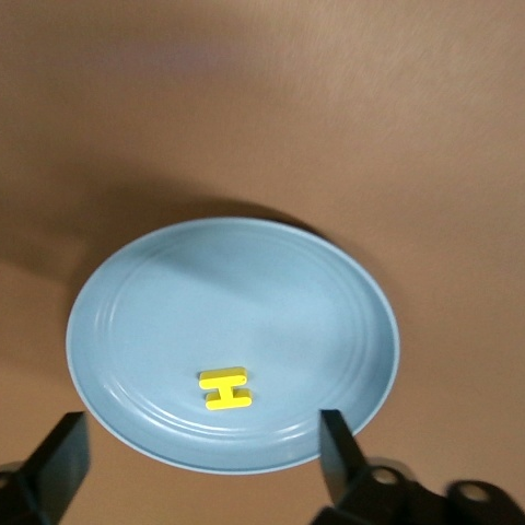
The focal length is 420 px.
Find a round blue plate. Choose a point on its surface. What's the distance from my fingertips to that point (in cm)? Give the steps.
Where the fingertips would meet: pixel (204, 418), depth ≈ 16.4 cm
Round blue plate: pixel (317, 302), depth ≈ 24.9 cm
Ahead = object depth - fingertip depth = 24.9 - 16.4 = 8.5 cm
Right of the fingertips ≈ 6.1 cm
Down from the fingertips ≈ -3.7 cm
Distance = √(ahead² + right² + down²) = √(8.5² + 6.1² + (-3.7)²) = 11.1 cm
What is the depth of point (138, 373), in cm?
27.8
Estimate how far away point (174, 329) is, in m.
0.262
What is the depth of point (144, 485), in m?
0.344
